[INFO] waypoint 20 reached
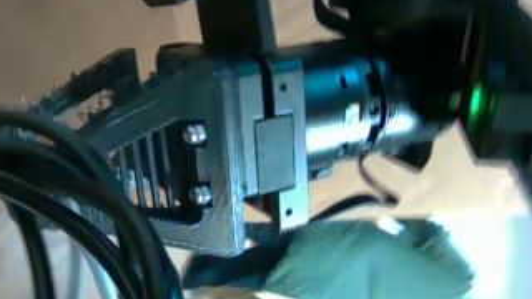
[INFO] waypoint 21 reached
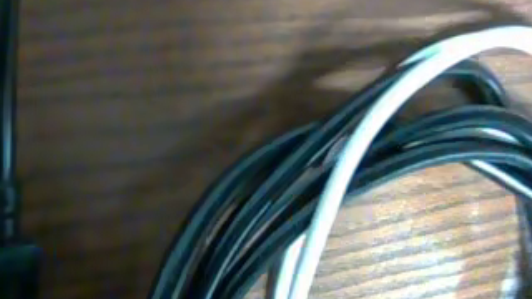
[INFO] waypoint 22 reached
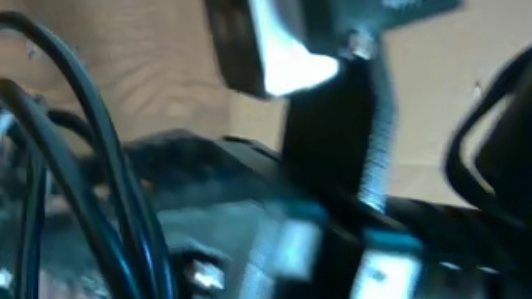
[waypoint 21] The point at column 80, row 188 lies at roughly 8.6cm from the camera.
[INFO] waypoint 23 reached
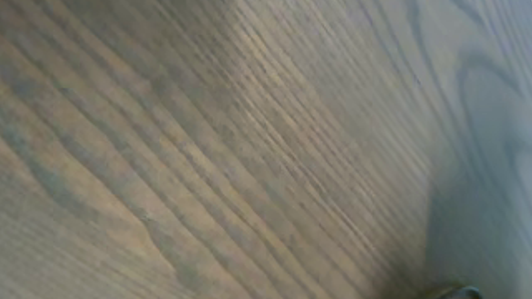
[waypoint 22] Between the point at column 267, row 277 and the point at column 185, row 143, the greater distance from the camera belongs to the point at column 185, row 143.
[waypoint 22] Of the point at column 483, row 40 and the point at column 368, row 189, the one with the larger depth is the point at column 483, row 40.
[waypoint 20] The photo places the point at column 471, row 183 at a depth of 89.0cm.
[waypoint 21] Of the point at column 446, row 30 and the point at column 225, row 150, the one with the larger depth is the point at column 446, row 30.
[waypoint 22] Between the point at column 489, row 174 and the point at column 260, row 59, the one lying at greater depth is the point at column 489, row 174.
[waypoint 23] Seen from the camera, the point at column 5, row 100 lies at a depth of 20.4cm.
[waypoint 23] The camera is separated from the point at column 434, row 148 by 41.9cm.
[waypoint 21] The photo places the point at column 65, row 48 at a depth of 8.1cm.
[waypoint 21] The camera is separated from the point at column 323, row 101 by 10.8cm.
